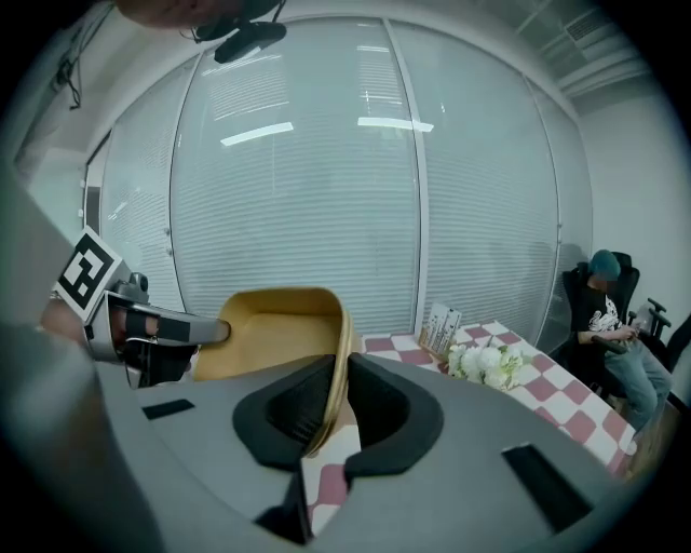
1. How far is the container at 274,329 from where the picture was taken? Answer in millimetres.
around 155 millimetres
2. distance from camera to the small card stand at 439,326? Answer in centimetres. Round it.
around 40 centimetres
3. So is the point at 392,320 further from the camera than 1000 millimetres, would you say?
no
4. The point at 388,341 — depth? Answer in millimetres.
around 468 millimetres
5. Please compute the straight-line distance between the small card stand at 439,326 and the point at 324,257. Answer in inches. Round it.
around 17 inches
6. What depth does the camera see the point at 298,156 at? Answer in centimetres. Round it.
around 51 centimetres
